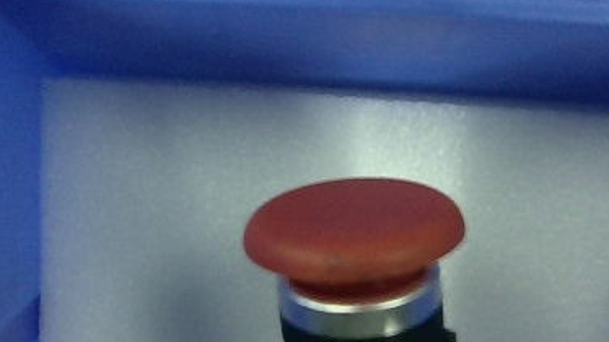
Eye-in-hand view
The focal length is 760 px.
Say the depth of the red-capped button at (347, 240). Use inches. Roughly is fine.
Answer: Its depth is about 5in.
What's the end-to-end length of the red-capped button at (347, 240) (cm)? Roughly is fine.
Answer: Roughly 4cm.
